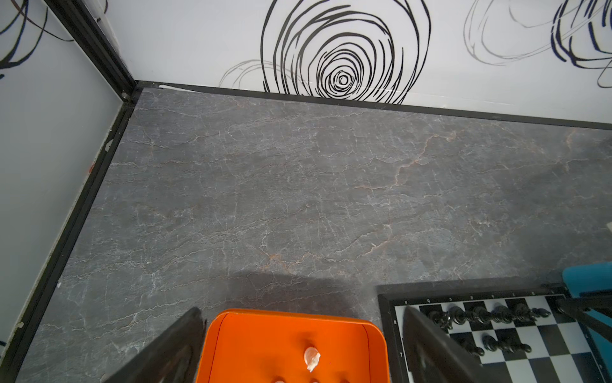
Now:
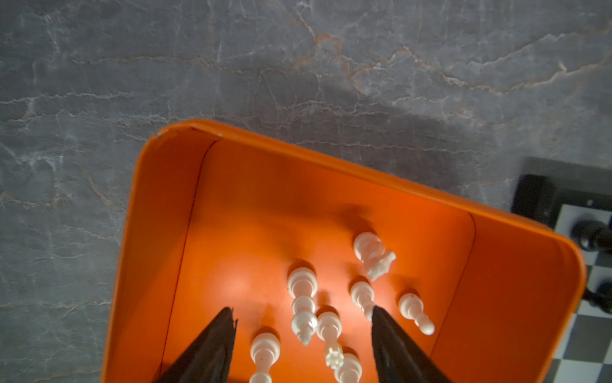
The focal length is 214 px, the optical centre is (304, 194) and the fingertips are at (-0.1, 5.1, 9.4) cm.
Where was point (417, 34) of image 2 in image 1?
[311, 245]
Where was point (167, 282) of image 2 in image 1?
out of view
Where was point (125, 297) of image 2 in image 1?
out of view
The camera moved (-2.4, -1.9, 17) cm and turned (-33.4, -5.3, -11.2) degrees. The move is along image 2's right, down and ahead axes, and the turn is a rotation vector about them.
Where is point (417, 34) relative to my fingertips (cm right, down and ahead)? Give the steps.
Match in image 1: (311, 245)
Lens distortion: small, but non-square pixels can throw off triangulation
Estimated depth ≈ 12.7 cm
Right of the camera ≈ 6.8 cm
Down from the camera ≈ -8.9 cm
Offset = (right, down, depth) - fingertips = (6.8, -8.9, 12.7) - (-0.1, 5.1, 9.4) = (6.9, -14.0, 3.3) cm
Between the fingers? no
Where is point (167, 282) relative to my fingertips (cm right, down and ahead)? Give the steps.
Match in image 1: out of view, so can't triangulate
Estimated depth ≈ 12.4 cm
Right of the camera ≈ -7.9 cm
Down from the camera ≈ 4.7 cm
Offset = (right, down, depth) - fingertips = (-7.9, 4.7, 12.4) - (-0.1, 5.1, 9.4) = (-7.8, -0.4, 3.0) cm
Between the fingers? no
